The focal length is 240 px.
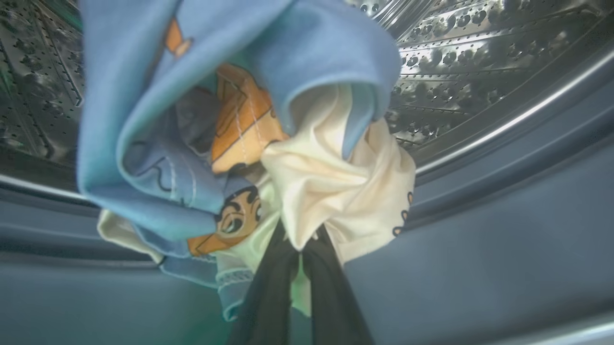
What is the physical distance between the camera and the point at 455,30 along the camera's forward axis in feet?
0.818

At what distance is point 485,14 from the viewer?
0.225m

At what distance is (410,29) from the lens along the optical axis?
28.8 centimetres

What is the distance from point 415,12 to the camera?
0.277 metres

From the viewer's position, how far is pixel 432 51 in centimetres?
27.0

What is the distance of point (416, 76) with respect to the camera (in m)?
0.289
